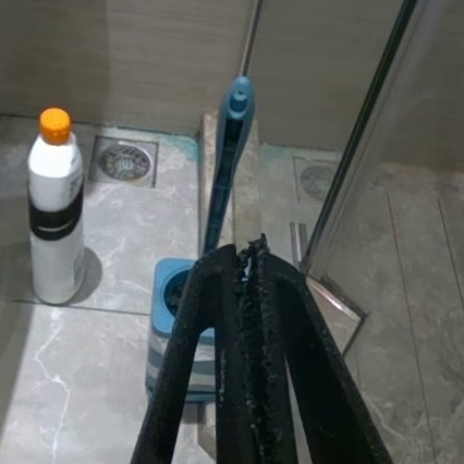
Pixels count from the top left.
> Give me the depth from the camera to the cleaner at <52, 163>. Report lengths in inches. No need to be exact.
29
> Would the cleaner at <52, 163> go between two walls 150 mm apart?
yes
